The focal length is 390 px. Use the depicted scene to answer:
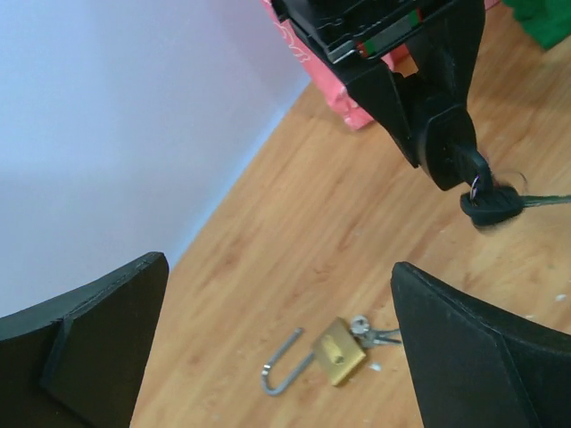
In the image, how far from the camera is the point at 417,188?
1.445 feet

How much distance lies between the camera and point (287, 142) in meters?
0.70

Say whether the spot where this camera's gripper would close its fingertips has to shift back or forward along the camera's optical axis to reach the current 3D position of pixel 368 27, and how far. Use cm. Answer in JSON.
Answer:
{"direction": "forward", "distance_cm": 2.5}

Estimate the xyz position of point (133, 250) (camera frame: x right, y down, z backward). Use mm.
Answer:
(-296, 70, -742)

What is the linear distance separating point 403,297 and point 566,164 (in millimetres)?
300

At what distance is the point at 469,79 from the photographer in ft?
0.67

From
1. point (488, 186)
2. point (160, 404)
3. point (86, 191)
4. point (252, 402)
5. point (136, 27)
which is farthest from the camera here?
point (86, 191)

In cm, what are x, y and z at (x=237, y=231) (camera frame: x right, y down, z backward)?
(-8.2, 3.0, -66.4)

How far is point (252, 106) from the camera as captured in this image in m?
0.75

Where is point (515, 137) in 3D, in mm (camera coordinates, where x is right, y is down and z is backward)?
(230, -77, -388)

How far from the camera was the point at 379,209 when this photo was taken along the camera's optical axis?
0.47 metres

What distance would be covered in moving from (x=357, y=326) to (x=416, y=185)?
17.4 centimetres

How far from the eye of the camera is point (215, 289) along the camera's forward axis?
24.48 inches

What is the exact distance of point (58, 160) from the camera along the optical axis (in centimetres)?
63.6

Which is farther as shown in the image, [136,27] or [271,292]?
[136,27]

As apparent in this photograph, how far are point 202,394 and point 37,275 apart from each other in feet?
1.30

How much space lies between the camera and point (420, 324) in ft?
0.38

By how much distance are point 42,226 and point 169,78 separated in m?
0.34

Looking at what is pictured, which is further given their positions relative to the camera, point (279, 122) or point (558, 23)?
point (279, 122)

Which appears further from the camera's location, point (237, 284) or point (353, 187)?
point (237, 284)

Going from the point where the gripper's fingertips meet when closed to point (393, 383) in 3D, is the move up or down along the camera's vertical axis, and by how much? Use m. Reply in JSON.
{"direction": "down", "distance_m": 0.134}

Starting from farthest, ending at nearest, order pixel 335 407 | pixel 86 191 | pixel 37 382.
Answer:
pixel 86 191 > pixel 335 407 > pixel 37 382

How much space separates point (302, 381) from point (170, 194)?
0.46 meters

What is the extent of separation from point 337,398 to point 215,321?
0.26 m

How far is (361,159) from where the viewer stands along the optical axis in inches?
21.04

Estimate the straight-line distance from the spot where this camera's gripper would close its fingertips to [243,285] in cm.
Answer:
44.0

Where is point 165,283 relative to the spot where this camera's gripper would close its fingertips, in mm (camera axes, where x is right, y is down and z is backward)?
(-44, 7, -1)
